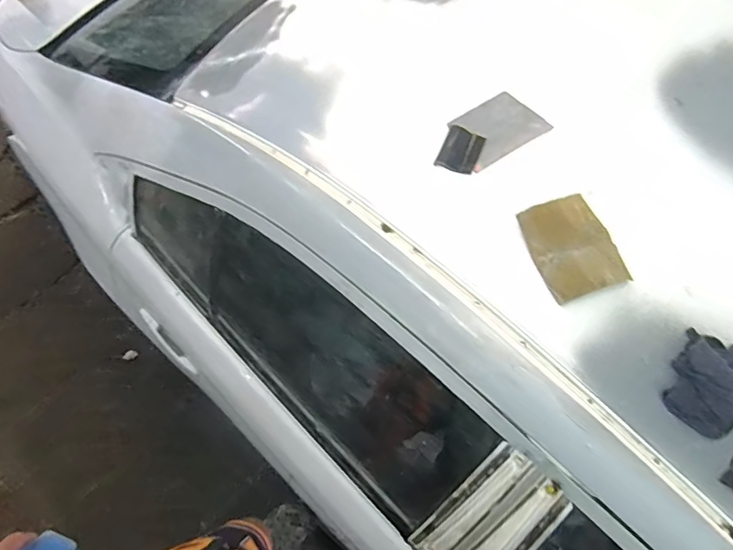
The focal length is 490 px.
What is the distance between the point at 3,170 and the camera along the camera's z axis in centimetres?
235.1

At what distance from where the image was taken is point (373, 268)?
2.207 ft

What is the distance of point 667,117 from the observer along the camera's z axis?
72.7 centimetres

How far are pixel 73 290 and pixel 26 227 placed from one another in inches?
14.15

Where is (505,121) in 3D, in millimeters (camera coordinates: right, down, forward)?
(208, -228, 732)

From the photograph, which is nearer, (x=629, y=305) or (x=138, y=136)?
(x=629, y=305)

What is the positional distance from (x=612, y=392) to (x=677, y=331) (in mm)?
108

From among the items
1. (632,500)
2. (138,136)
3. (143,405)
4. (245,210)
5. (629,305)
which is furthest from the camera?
(143,405)

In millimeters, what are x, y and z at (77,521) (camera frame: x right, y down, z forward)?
(-998, 854, 1744)

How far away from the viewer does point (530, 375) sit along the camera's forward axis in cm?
61.2

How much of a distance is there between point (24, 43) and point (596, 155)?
4.613ft

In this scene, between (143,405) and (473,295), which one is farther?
(143,405)

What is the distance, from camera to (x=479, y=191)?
690 millimetres

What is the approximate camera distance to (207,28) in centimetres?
100.1

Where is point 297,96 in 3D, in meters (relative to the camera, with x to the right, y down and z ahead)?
(-0.112, -0.291, 0.811)

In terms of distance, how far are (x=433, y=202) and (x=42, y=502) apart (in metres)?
1.87

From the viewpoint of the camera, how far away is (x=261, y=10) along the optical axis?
960mm

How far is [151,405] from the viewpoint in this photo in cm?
194.5

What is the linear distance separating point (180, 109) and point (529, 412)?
75.5 centimetres

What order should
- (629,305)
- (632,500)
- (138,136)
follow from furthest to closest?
(138,136) > (629,305) > (632,500)

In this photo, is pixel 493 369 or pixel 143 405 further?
pixel 143 405

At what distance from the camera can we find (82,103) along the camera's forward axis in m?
1.09

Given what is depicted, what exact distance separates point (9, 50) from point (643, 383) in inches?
62.53
